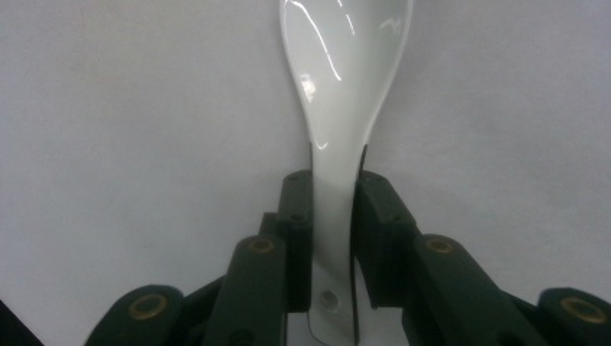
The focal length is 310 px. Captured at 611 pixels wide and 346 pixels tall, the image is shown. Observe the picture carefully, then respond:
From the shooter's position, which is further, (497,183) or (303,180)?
(497,183)

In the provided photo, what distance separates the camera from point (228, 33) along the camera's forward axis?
11.6cm

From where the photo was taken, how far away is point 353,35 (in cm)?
9.0

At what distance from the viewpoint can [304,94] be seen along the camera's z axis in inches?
3.59

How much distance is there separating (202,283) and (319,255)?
0.053 metres

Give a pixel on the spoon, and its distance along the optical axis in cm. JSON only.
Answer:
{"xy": [345, 87], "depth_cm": 9.0}

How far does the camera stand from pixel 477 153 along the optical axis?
11.2 cm

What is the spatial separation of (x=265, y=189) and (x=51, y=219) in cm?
8.3

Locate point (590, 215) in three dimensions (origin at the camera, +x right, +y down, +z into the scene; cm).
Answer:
(10.1, 1.5, 11.0)

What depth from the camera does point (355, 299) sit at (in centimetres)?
9.1

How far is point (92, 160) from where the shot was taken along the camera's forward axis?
117 millimetres

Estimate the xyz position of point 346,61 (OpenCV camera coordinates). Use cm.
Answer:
(1.2, -3.2, 9.1)

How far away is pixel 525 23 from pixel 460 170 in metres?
0.058

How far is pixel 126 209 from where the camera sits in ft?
0.383

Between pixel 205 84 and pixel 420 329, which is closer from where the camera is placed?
pixel 420 329

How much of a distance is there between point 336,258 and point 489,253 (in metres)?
0.062

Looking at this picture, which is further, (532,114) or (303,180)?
(532,114)

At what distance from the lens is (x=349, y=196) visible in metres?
0.088
